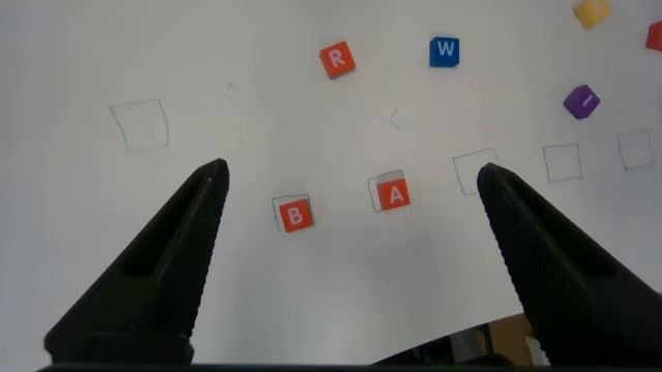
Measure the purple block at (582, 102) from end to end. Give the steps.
True size ≈ 3.6 cm
Edge pixels: (572, 91), (592, 112)
Size in pixels = sqrt((592 - 572)^2 + (112 - 91)^2) = 29 px
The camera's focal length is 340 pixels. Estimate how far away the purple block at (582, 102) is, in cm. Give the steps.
Distance = focal length * true size / size in pixels = 340 * 3.6 / 29 = 42.2 cm
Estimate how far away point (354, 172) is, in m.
0.38
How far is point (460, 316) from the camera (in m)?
0.40
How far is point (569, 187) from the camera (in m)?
0.42
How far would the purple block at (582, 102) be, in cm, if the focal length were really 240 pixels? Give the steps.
Distance = focal length * true size / size in pixels = 240 * 3.6 / 29 = 29.8 cm
